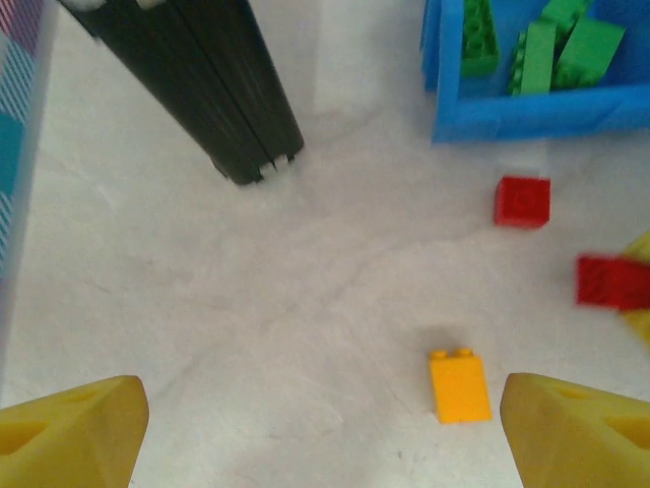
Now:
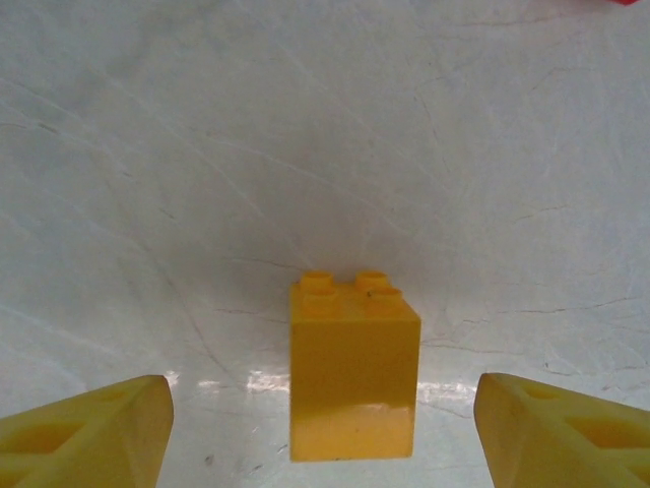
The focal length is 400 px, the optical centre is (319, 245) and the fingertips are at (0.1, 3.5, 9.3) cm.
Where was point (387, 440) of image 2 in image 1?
[478, 410]
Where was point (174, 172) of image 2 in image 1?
[372, 317]
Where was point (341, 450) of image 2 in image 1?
[460, 416]
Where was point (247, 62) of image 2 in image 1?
[394, 273]
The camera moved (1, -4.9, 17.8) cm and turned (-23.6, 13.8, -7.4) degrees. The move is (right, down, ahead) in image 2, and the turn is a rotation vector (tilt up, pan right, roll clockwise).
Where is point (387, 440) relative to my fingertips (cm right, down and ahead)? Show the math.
Same point in image 1: (478, 410)
Lens distortion: small
Corrected for the turn = (478, 410) rotated by (23.6, -13.8, 7.4) degrees = (356, 243)
Disparity in y = 243 - 440 = -197 px
Pixels from centre = 243 - 245 = -2 px
Depth = (focal length × move down - pixels from centre × move ahead) / disparity = (400 × (-4.9) - (-2) × 17.8) / (-197) = (-1960 - (-35.6)) / (-197) = -1924.4 / (-197) = 9.8 cm
Right of the camera = (x - centre x) × depth / focal length = (387 - 319) × 9.8 / 400 = 1.7 cm
Down from the camera = (y - centre y) × depth / focal length = (440 - 245) × 9.8 / 400 = 4.8 cm
From the fingertips = (right, down, depth) - fingertips = (1.7, 4.8, 9.8) - (0.1, 3.5, 9.3) = (1.6, 1.3, 0.5) cm
Would closing now pinch that exact spot? maybe
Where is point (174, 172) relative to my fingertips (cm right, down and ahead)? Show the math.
Same point in image 1: (372, 317)
Lens distortion: small
Corrected for the turn = (372, 317) rotated by (23.6, -13.8, 7.4) degrees = (275, 149)
Disparity in x = 275 - 174 = 101 px
Pixels from centre = 275 - 319 = -44 px
Depth = (focal length × move right - pixels from centre × move ahead) / disparity = (400 × 1 - (-44) × 17.8) / 101 = (400 - (-783.2)) / 101 = 1183.2 / 101 = 11.7 cm
Right of the camera = (x - centre x) × depth / focal length = (174 - 319) × 11.7 / 400 = -4.2 cm
Down from the camera = (y - centre y) × depth / focal length = (172 - 245) × 11.7 / 400 = -2.1 cm
From the fingertips = (right, down, depth) - fingertips = (-4.2, -2.1, 11.7) - (0.1, 3.5, 9.3) = (-4.3, -5.6, 2.4) cm
Would closing now pinch that exact spot? no
